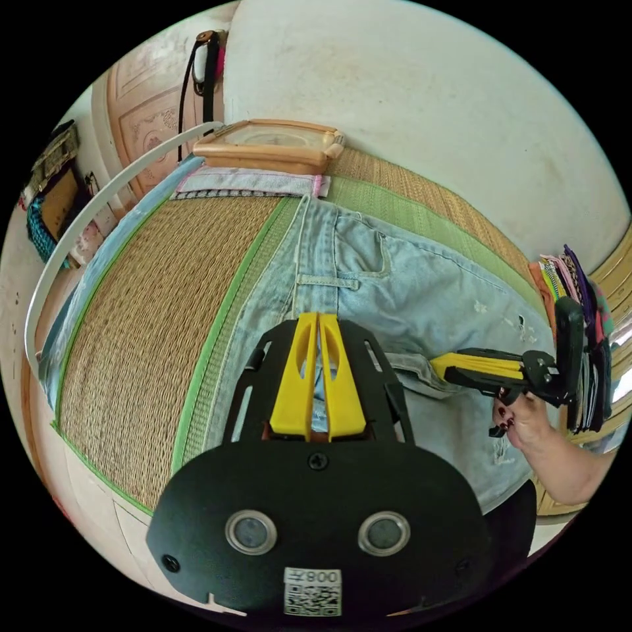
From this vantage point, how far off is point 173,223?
Roughly 26.6 cm
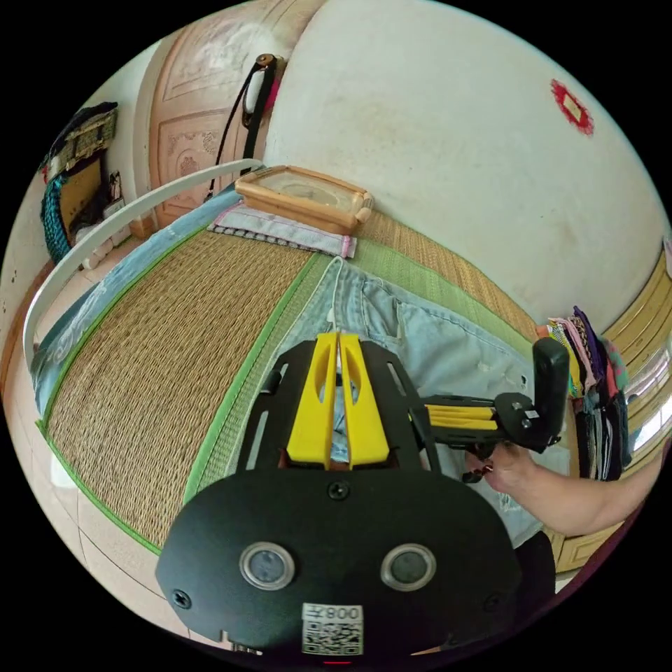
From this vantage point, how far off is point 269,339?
Roughly 28.3 cm
